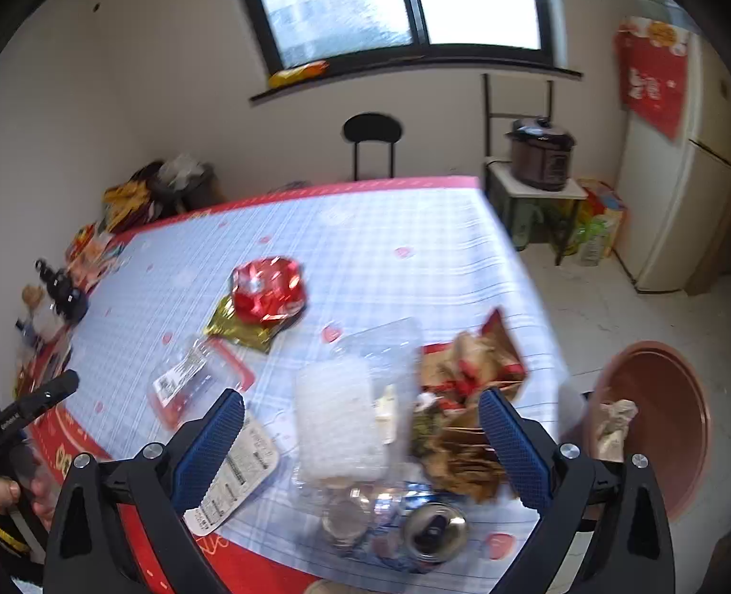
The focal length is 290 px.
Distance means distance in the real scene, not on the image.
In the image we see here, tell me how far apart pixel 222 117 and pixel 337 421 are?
4.895ft

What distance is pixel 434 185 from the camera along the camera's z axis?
21.07 inches

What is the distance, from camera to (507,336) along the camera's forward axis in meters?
0.20

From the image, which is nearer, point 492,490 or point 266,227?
point 492,490

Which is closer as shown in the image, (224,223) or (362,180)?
(224,223)

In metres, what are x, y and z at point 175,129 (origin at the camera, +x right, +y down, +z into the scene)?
(-0.984, -0.895, 1.112)

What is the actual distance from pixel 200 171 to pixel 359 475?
144.2cm

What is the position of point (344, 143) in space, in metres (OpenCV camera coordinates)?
(-0.097, -0.725, 1.247)

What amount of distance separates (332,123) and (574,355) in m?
1.45

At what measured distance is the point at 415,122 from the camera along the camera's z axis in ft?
3.81

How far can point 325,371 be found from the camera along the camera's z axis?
0.797 feet

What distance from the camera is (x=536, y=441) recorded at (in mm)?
71

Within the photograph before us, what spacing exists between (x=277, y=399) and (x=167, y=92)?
1.60m

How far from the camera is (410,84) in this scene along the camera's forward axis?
102.1 centimetres

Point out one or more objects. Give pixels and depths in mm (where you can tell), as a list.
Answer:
- crumpled pale scrap [615, 423]
- silver can [436, 532]: 162 mm
- reddish-brown basin [660, 423]

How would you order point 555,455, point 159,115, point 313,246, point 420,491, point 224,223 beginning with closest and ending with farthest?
point 555,455 → point 420,491 → point 313,246 → point 224,223 → point 159,115

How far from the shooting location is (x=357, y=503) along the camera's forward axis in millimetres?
194

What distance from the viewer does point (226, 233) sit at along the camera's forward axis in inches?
22.88
